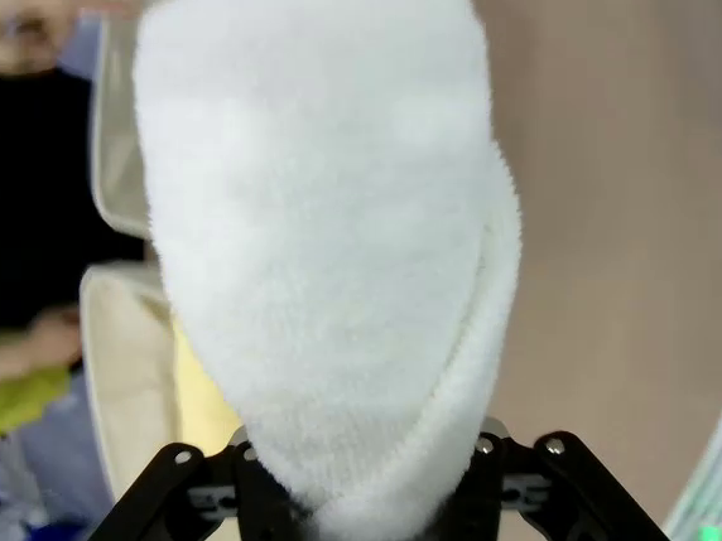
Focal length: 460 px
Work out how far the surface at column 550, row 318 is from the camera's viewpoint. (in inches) roughly 12.9 in
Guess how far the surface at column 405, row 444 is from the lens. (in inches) roughly 3.4 in
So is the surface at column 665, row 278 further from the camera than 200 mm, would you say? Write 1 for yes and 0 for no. 1
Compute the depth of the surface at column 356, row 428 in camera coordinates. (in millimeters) roughly 84 mm
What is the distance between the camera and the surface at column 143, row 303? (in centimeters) roughly 39.6 cm
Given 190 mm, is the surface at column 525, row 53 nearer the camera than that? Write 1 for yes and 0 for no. 0
